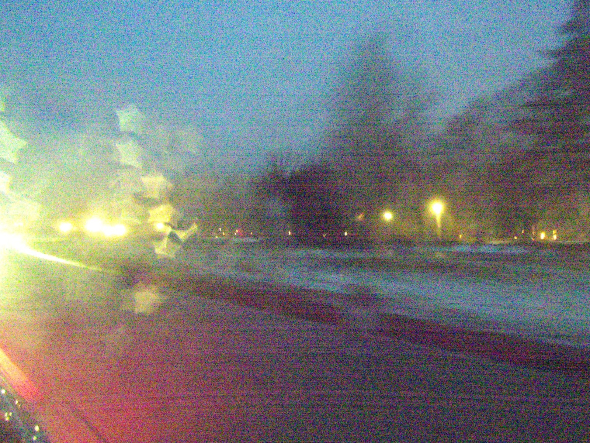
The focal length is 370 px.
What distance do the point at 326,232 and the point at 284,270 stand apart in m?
32.9

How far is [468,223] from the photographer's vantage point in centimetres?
5930

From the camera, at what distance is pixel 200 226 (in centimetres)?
4145

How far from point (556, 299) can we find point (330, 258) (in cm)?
1151

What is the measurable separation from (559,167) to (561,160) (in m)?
1.02

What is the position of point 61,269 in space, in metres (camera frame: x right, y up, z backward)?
(-8.54, -1.71, -13.57)

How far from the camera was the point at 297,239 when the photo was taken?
45.2 meters

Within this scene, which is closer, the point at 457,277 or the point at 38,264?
the point at 457,277

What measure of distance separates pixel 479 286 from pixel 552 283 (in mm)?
2080

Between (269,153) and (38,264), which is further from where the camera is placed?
(269,153)

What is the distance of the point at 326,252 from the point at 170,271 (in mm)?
12702

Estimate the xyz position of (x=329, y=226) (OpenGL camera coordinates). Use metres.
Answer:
(4.07, -0.60, -42.68)

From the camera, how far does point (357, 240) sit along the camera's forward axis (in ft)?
126

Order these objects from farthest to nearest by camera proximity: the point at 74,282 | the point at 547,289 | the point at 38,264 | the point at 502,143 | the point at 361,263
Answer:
1. the point at 502,143
2. the point at 38,264
3. the point at 361,263
4. the point at 74,282
5. the point at 547,289

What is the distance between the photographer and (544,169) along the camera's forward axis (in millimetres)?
23220

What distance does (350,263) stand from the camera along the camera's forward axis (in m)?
15.1

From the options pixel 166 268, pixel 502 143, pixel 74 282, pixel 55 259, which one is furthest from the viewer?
pixel 502 143

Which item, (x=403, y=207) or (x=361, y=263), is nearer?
(x=361, y=263)

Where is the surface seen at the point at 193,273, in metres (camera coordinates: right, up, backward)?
(-2.90, -1.44, -10.52)

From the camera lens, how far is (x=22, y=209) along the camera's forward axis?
72717 mm

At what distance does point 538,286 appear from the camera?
8.99 metres

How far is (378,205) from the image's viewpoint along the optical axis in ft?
49.2

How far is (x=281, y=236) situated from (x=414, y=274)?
134ft
